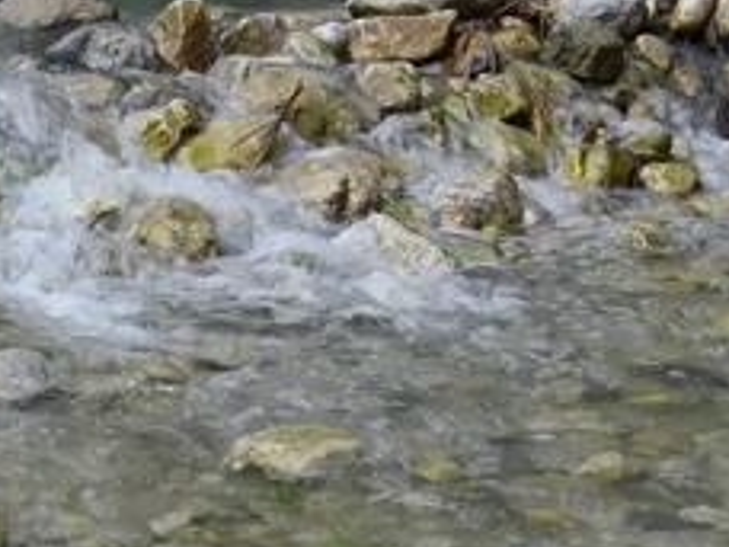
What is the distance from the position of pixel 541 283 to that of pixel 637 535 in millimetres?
1646

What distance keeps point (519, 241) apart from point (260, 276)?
32.8 inches

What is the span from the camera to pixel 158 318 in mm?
4170

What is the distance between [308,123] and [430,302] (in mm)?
1410

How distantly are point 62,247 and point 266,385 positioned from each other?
121cm

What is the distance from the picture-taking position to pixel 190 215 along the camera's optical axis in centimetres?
477

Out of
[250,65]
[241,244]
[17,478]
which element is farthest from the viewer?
[250,65]

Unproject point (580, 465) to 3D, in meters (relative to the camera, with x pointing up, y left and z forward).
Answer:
(-0.35, -0.39, 3.25)

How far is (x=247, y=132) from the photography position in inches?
213

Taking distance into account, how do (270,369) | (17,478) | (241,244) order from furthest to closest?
(241,244) → (270,369) → (17,478)

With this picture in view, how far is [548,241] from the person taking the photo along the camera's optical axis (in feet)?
16.4

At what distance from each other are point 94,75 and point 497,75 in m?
1.37

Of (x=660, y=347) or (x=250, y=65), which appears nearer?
(x=660, y=347)

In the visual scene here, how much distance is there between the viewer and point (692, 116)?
6.25 meters

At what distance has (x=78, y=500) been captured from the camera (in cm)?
304

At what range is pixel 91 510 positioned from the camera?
9.85 ft

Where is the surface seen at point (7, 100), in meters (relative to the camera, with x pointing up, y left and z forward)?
(0.54, 1.11, 5.42)

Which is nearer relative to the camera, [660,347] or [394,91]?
[660,347]

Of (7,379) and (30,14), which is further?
(30,14)

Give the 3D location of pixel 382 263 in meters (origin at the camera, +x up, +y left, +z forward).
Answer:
(0.02, -0.04, 4.62)

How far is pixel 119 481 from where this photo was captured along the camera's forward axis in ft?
10.3

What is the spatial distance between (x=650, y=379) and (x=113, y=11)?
141 inches

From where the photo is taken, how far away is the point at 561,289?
14.7 feet
